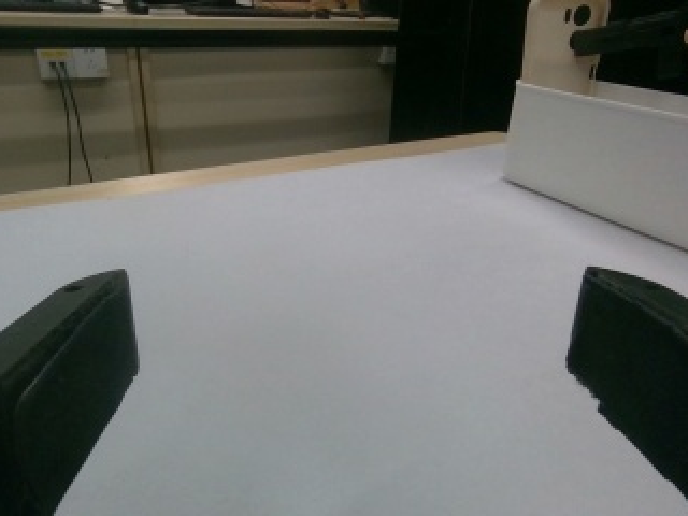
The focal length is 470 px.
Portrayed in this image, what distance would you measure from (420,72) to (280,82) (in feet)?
1.596

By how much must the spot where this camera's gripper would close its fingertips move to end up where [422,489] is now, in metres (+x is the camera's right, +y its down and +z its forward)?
(0.029, 0.079, 0.063)

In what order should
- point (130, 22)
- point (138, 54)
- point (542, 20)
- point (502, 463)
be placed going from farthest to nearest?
point (138, 54), point (130, 22), point (542, 20), point (502, 463)

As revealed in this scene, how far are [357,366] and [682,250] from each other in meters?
0.297

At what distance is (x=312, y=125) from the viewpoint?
5.728 ft

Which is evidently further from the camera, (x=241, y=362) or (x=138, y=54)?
(x=138, y=54)

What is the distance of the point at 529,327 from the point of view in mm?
274

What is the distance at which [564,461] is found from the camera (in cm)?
19.5

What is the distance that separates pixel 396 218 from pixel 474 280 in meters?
0.097

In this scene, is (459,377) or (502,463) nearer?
(502,463)

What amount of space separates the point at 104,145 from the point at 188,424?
4.518 ft

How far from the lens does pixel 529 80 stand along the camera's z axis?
462 millimetres

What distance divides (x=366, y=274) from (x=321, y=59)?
1514 mm

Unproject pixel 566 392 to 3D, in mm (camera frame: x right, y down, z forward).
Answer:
(105, 64, 230)

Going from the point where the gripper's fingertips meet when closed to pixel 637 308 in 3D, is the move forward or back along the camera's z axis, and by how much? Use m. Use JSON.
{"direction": "back", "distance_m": 0.031}

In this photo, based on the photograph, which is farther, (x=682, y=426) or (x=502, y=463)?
(x=502, y=463)

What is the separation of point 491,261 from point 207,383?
218mm

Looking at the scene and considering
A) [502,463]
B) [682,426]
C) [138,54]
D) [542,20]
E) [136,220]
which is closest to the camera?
[682,426]

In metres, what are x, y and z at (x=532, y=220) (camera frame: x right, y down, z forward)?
(0.157, -0.032, 0.407)

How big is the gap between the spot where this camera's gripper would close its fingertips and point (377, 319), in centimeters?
15.5

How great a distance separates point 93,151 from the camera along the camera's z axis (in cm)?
132.2

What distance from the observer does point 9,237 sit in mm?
300

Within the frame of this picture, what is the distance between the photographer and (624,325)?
0.281 ft

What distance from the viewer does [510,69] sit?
1276 millimetres

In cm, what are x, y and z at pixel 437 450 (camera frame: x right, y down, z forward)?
(3.8, 7.8, 19.3)

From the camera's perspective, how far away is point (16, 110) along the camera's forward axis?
3.786 feet

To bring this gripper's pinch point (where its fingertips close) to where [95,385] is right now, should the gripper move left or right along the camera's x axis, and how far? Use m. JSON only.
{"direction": "left", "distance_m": 0.041}
